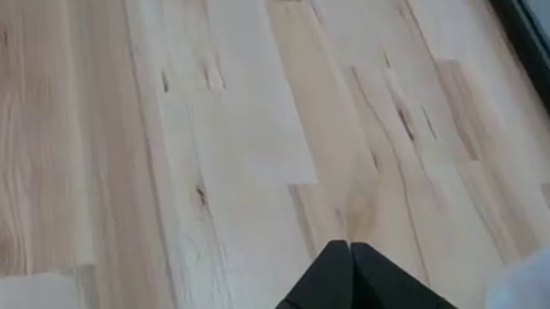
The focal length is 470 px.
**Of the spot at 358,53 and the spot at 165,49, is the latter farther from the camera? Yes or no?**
No

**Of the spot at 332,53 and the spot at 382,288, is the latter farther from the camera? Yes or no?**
No

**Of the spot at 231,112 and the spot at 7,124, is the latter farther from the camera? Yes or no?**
No

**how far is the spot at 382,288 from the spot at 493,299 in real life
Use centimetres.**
24.2 cm

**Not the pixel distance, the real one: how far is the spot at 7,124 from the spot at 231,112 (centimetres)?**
12.1 cm

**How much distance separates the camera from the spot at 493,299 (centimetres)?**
27.8 cm

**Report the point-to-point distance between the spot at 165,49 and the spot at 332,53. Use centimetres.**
11.9 cm

